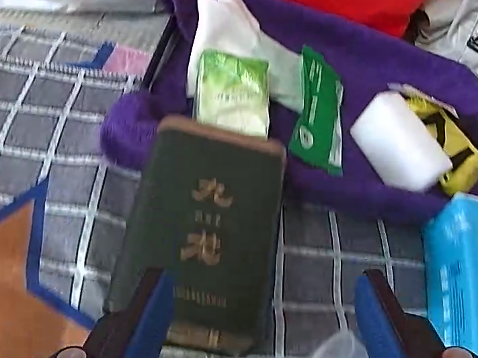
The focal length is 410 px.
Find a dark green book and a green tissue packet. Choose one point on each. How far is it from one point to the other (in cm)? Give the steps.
Dark green book: pixel (208, 199), depth ≈ 21.6 cm
Green tissue packet: pixel (230, 86), depth ≈ 29.6 cm
Offset in the image plane ≈ 7.7 cm
Depth offset = 29.6 - 21.6 = 8.0 cm
Distance = sqrt(offset in the image plane^2 + depth offset^2) = sqrt(7.7^2 + 8.0^2) = 11.1 cm
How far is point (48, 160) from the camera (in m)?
0.26
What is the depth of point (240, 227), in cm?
21.2
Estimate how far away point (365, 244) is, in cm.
30.3
